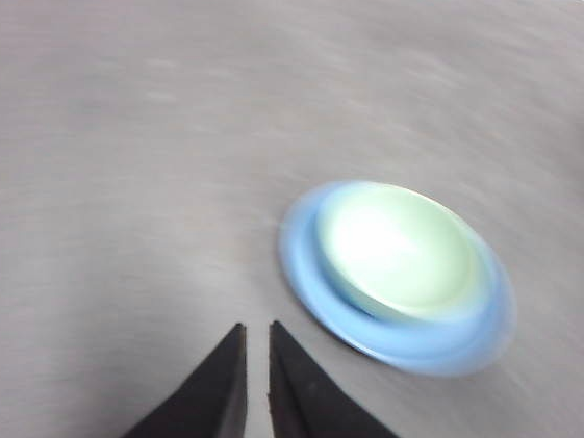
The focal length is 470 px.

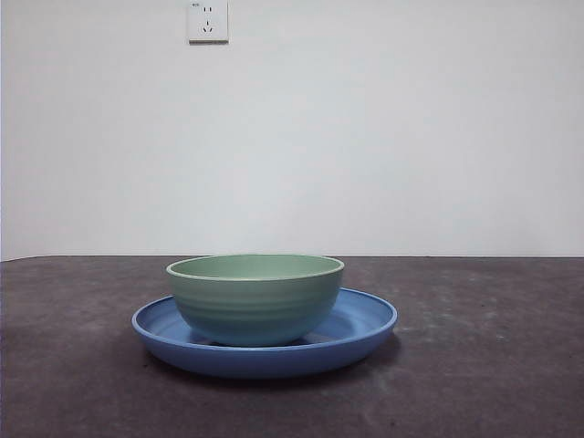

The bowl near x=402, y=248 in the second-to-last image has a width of 5.8 in.
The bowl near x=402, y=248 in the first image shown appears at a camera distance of 17.7 in.
